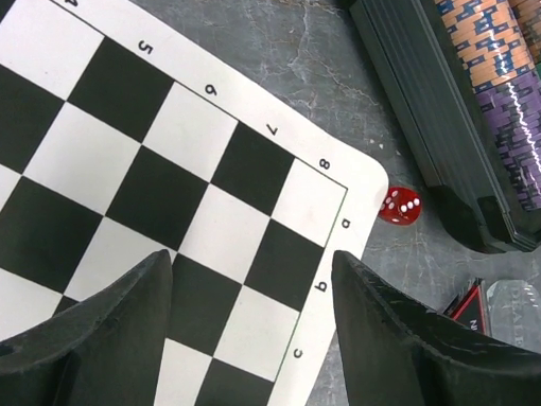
To line up with the red die @ column 401, row 205, the gripper must shift right.
The distance from the camera to the red die @ column 401, row 205 is twenty-six centimetres.
